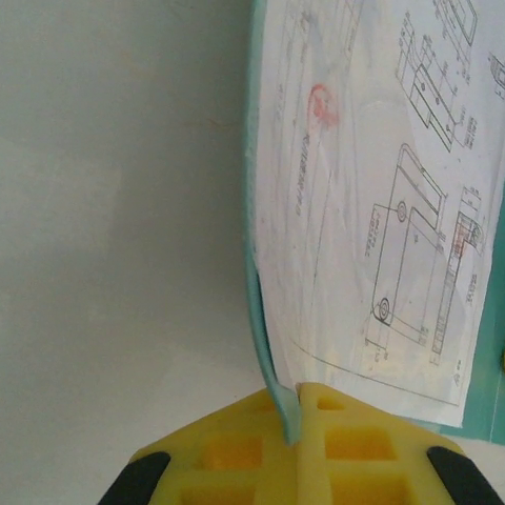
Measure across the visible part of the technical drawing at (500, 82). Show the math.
Actual span ≈ 2.3 cm
Endpoints: (500, 61), (500, 97)
Span in the image = 97 - 61 = 36 px
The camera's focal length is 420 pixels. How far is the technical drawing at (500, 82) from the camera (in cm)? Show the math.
Distance = focal length · actual span / span in the image = 420 · 2.3 / 36 = 26.8 cm
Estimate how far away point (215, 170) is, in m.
0.167
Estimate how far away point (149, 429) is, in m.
0.148
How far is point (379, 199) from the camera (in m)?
0.194
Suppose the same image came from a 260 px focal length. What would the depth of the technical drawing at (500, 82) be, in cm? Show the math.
Distance = focal length · actual span / span in the image = 260 · 2.3 / 36 = 16.6 cm
